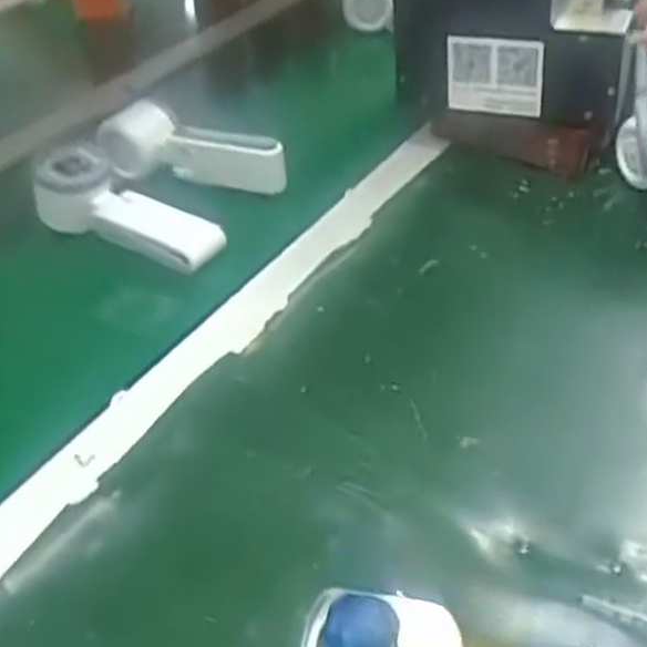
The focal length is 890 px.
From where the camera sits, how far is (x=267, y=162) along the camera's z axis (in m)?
0.711

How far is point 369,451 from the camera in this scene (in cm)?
48.9

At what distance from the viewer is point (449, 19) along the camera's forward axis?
677mm

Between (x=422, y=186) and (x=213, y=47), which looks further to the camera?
(x=213, y=47)

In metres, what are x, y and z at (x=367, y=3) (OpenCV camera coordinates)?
(0.049, -0.355, 0.983)

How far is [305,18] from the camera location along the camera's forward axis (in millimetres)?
1090

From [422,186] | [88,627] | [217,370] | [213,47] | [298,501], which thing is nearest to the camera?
[88,627]

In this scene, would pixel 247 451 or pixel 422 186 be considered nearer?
pixel 247 451

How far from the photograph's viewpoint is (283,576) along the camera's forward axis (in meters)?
0.430

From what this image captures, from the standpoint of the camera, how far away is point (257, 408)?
1.695ft

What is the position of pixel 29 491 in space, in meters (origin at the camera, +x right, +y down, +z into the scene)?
(-0.160, 0.092, 0.493)

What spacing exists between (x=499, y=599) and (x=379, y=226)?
32.2 centimetres

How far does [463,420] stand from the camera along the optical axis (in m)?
0.511

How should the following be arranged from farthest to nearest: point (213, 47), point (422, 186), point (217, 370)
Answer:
point (213, 47) > point (422, 186) > point (217, 370)

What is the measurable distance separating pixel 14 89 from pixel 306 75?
19.81 inches

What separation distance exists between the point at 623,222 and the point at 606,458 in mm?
247

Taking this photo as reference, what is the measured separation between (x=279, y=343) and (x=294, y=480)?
11.1 centimetres

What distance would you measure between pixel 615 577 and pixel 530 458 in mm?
85

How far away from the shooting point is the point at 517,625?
402 millimetres

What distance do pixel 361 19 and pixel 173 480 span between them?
68.1 centimetres

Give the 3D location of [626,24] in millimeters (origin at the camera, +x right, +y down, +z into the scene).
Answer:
(224, -221, 648)

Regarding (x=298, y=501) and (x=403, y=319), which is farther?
(x=403, y=319)

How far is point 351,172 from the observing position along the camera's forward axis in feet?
4.124
